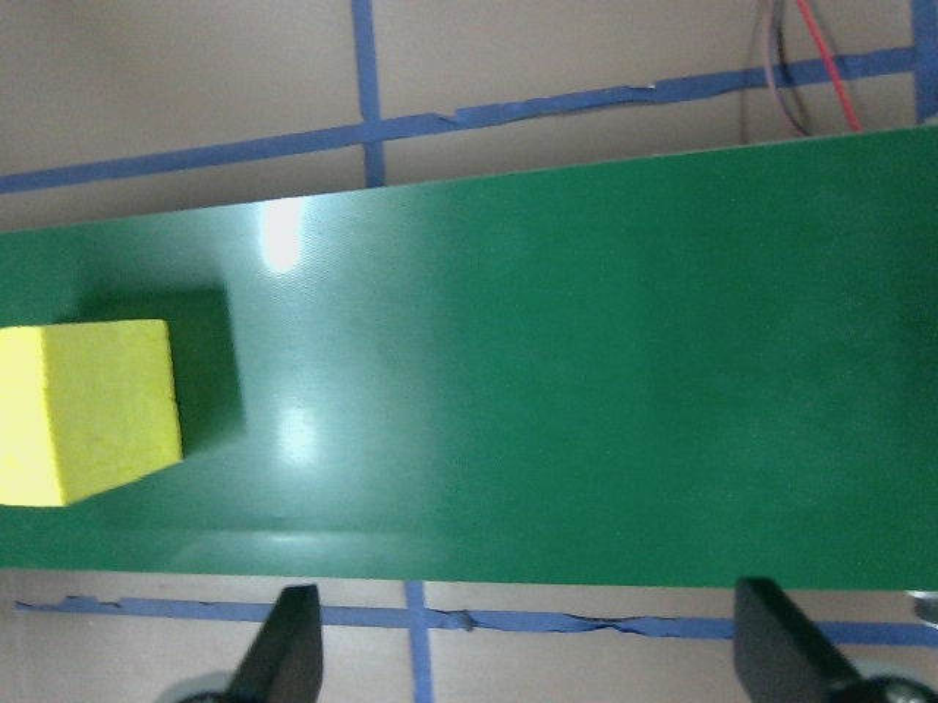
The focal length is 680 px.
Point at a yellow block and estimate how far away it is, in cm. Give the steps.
Location: (87, 415)
Edges: (83, 322), (92, 495)
Size in pixels = √((92 − 83)² + (495 − 322)²) = 173 px
True size ≈ 6.3 cm
Distance = focal length × true size ÷ size in pixels = 680 × 6.3 ÷ 173 = 24.8 cm
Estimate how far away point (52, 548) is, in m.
0.30
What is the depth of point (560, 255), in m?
0.24
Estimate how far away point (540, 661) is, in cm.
32.7
